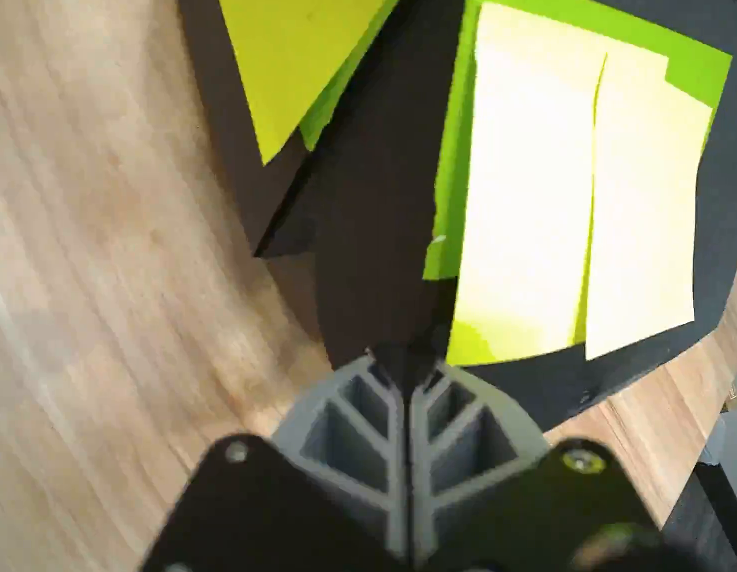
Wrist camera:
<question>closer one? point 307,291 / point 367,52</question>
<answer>point 367,52</answer>
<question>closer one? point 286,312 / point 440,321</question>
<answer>point 440,321</answer>
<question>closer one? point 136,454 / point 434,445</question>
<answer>point 434,445</answer>
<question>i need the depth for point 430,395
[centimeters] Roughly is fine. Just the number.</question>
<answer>10</answer>
